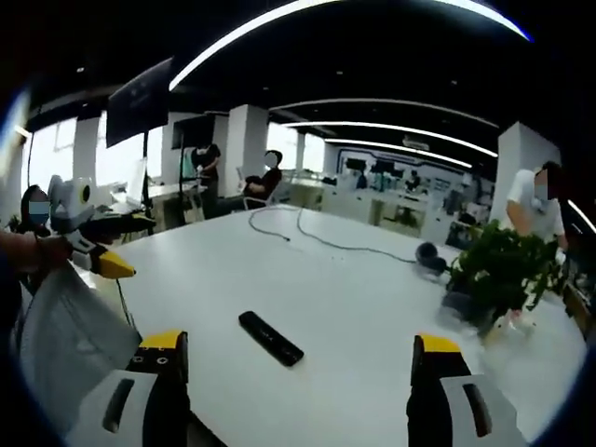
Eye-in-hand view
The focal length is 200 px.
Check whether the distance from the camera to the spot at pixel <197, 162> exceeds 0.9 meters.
Yes
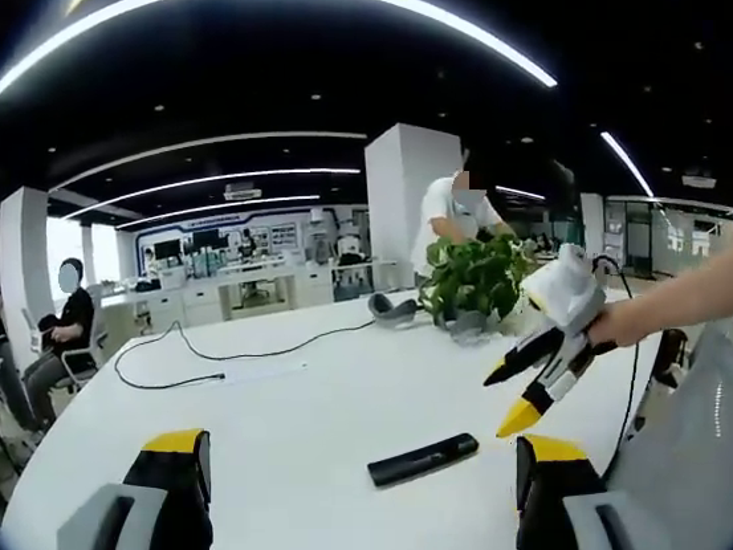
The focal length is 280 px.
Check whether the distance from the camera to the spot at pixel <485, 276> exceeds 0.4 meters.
Yes
